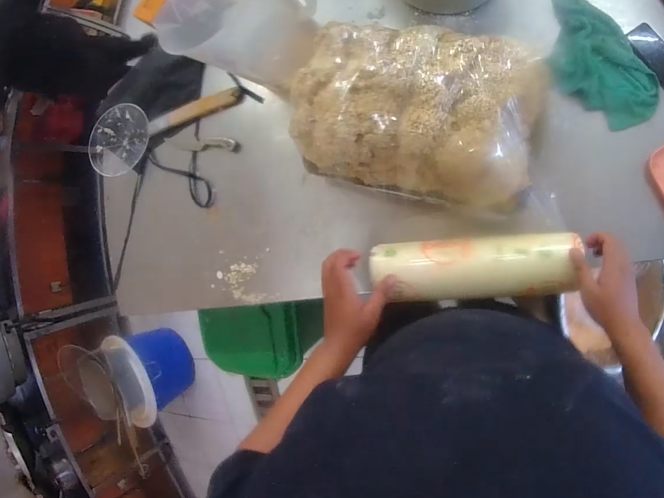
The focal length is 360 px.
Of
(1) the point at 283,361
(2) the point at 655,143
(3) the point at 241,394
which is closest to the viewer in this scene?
(2) the point at 655,143

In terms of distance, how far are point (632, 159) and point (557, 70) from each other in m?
0.193

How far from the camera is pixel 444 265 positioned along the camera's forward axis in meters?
0.476

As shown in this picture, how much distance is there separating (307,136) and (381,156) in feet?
0.379

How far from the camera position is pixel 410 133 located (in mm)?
454

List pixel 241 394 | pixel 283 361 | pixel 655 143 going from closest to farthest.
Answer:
1. pixel 655 143
2. pixel 283 361
3. pixel 241 394

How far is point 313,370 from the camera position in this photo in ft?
1.564

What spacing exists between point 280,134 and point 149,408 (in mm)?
1449

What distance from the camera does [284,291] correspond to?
67.5 cm

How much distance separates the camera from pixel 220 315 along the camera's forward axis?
1.077 meters

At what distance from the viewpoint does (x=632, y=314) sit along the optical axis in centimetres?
33.0

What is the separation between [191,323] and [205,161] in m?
1.173

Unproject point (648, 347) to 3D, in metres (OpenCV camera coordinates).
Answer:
(0.385, 0.119, 0.301)

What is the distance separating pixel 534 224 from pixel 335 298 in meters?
0.316

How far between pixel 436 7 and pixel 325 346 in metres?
0.611

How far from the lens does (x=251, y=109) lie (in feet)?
2.219

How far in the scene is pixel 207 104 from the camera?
71.3 cm

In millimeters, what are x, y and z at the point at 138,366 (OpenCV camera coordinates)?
(-958, 522, 1471)

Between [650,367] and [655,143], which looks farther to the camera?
[655,143]

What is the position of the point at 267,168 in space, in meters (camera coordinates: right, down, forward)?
(-0.126, -0.151, 0.663)

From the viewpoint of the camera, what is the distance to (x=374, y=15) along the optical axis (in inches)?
21.98

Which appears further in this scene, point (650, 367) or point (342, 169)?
point (342, 169)

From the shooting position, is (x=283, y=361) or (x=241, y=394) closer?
(x=283, y=361)
